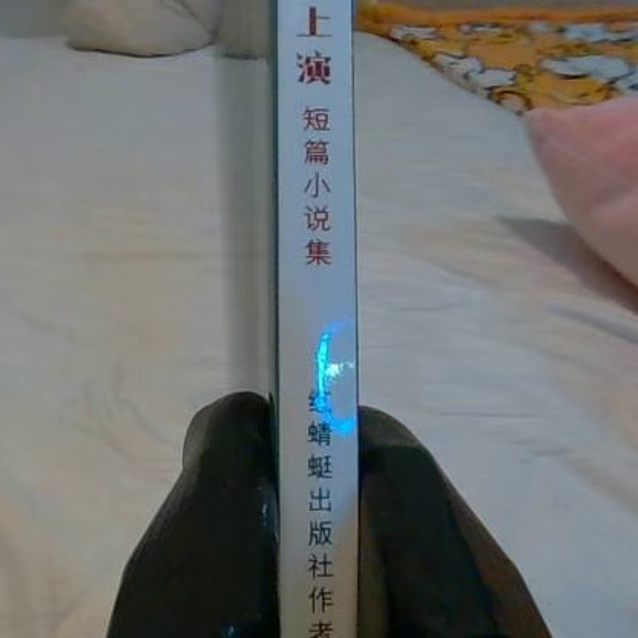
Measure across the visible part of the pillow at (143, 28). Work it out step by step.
Actual size: about 24.4 cm
Edges: (63, 28), (215, 28)
Apparent size = 215 - 63 = 152 px
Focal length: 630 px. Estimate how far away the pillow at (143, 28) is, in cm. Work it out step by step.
Depth = focal length * actual size / apparent size = 630 * 24.4 / 152 = 101.1 cm
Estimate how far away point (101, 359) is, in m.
0.381
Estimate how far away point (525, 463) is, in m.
0.324
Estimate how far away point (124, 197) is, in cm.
56.6
